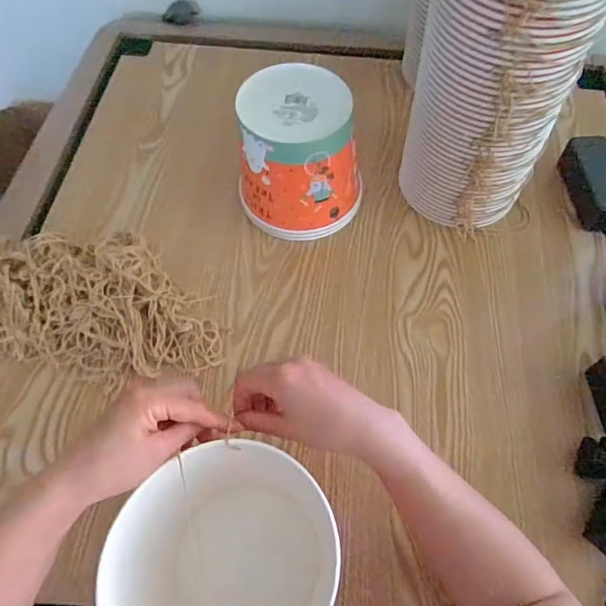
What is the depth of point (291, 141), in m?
0.518
